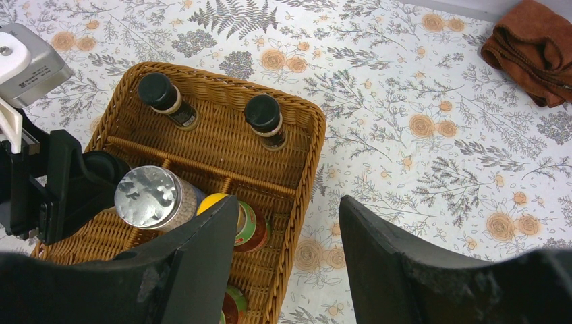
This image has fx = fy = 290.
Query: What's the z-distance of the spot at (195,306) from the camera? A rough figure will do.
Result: 85 millimeters
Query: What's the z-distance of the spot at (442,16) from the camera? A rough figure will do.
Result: 514 millimeters
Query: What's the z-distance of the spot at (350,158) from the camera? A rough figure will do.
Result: 440 millimeters
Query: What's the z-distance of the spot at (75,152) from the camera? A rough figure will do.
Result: 218 millimeters
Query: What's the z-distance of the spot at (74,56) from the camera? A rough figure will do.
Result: 482 millimeters
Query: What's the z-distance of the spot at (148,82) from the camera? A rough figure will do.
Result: 342 millimeters
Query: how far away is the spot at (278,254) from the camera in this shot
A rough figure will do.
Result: 392 millimeters
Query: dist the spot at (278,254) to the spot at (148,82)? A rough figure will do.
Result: 271 millimeters
